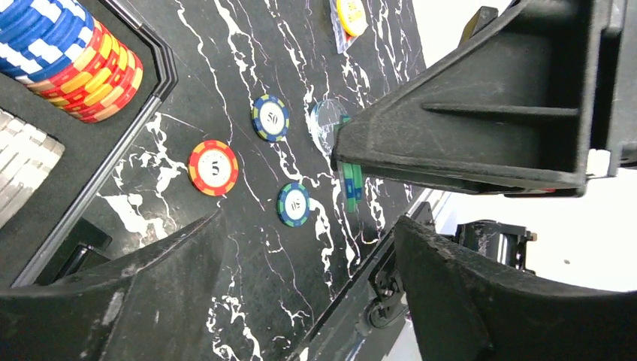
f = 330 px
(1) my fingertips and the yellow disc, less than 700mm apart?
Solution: Yes.
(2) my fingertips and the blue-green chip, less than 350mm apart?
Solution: Yes.
